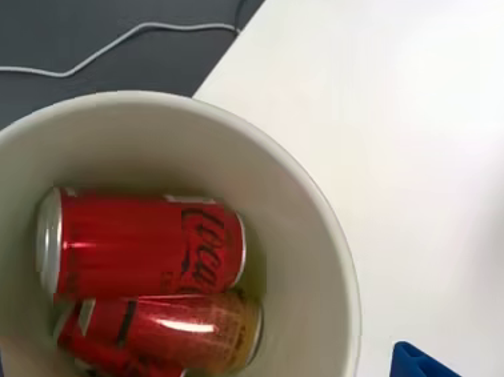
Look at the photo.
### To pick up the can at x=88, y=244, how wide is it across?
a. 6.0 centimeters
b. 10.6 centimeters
a. 6.0 centimeters

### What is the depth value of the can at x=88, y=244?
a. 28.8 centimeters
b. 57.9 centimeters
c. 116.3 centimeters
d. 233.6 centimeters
a. 28.8 centimeters

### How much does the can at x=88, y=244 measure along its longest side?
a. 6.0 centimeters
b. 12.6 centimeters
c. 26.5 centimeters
b. 12.6 centimeters

